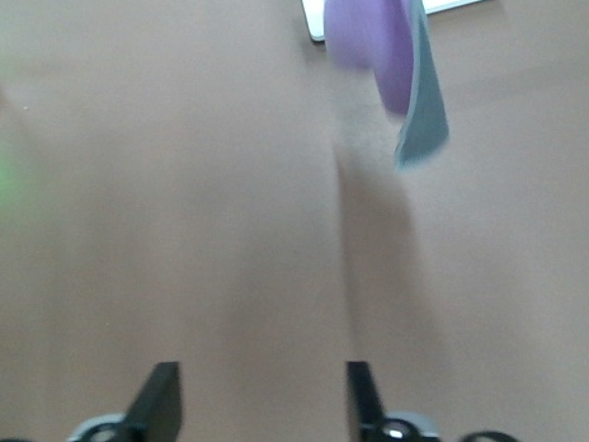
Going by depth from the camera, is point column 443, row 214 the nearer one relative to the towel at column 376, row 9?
No
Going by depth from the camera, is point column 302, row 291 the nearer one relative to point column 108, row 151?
Yes
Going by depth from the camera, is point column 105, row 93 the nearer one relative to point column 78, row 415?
No
